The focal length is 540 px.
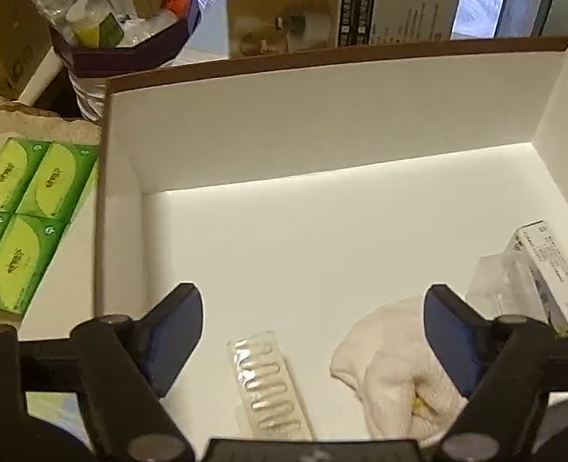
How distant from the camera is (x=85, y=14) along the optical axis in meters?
0.874

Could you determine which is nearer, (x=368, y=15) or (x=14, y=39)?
(x=368, y=15)

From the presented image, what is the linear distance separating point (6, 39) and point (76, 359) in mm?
1039

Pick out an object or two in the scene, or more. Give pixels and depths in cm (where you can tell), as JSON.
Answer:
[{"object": "small printed carton", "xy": [564, 276], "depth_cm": 32.4}, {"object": "blister strip", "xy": [269, 387]}, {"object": "open white box", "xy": [561, 110], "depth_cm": 38.8}, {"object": "cream cloth", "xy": [395, 375], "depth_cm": 28.4}]

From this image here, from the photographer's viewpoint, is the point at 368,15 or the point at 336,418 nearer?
the point at 336,418

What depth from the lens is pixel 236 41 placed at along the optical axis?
415 millimetres

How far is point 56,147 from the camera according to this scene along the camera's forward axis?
703 millimetres

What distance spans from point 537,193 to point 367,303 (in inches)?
7.09

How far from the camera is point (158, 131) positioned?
362 millimetres

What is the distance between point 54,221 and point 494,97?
517 millimetres

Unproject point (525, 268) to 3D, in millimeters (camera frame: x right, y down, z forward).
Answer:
(162, 28, 340)

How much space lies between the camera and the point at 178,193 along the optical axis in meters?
0.415

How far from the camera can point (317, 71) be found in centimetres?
34.4

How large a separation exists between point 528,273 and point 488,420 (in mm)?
300

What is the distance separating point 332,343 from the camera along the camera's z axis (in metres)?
0.347

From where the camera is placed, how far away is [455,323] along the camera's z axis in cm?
11.6

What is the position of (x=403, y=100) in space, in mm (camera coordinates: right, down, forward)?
(87, -94, 379)

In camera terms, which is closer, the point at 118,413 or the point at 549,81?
the point at 118,413
